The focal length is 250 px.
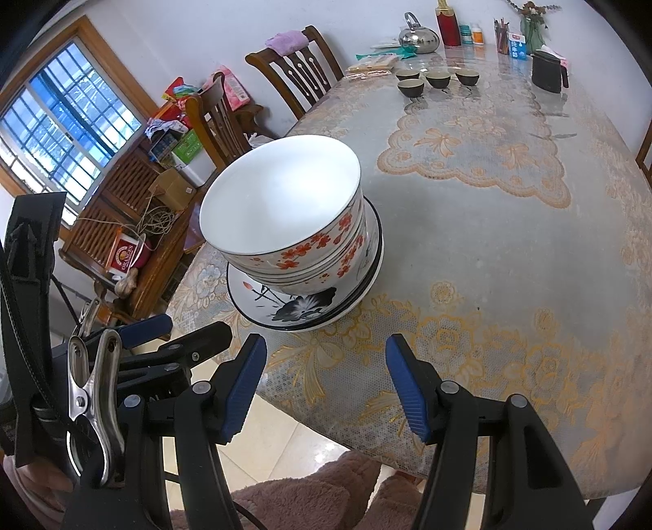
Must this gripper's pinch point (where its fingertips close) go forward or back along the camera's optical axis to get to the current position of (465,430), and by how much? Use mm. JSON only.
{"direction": "back", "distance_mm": 74}

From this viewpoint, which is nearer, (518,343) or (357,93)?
(518,343)

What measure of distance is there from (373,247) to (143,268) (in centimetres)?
174.0

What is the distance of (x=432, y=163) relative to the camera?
31.4 cm

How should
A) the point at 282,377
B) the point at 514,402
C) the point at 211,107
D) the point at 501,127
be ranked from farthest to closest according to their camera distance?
the point at 211,107, the point at 501,127, the point at 282,377, the point at 514,402

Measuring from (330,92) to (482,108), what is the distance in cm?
41.8

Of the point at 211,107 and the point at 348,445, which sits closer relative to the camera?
the point at 348,445

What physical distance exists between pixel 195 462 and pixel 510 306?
261 millimetres

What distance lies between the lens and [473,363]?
18.8 centimetres

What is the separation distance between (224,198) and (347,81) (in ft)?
2.166

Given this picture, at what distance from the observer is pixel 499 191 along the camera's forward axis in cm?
25.5

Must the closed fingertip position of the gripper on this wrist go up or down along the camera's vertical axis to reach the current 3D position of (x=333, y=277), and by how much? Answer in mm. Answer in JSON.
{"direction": "up", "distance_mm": 33}

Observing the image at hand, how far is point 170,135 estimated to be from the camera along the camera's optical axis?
1.233 metres

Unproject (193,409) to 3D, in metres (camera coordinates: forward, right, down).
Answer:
(0.064, -0.043, 0.043)

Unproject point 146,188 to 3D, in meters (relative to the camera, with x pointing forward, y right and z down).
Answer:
(1.500, -1.404, -0.660)

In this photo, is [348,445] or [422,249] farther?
[422,249]

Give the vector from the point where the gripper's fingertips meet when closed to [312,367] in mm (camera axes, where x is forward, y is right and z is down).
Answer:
(114, -16, 59)

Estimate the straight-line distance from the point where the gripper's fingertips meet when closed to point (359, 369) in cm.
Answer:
11.5

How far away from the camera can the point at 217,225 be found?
173 millimetres

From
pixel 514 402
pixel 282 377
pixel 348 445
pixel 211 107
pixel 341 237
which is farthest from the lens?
pixel 211 107

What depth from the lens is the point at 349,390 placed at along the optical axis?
219 millimetres

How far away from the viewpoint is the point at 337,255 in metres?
0.174

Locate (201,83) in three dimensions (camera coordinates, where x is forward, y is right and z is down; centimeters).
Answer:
(132.3, -95.8, -145.1)

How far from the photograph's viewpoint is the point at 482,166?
0.924 ft

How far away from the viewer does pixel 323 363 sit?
242 mm

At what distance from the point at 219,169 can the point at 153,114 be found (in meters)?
1.590

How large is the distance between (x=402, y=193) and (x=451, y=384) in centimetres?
27.8
